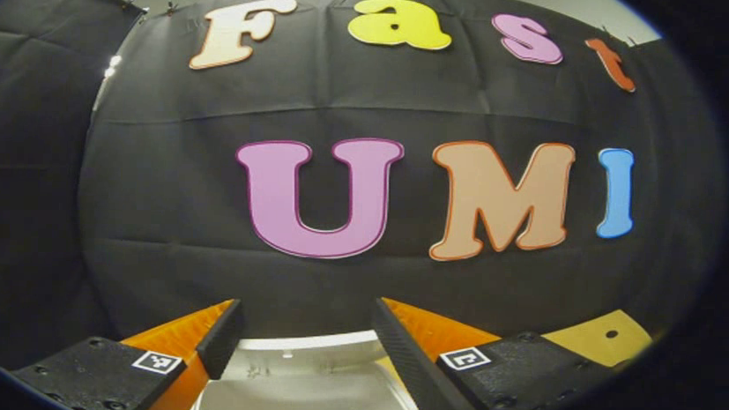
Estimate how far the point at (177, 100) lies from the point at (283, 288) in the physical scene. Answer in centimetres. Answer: 57.8 cm
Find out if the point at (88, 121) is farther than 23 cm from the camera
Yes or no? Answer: yes
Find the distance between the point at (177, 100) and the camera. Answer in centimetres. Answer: 51.8 cm
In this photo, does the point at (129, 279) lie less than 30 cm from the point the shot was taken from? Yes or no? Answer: no
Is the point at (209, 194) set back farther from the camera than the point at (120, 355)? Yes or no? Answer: yes
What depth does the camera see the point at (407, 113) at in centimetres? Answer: 51.0 cm
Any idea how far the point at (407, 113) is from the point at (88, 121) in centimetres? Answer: 83.3 cm
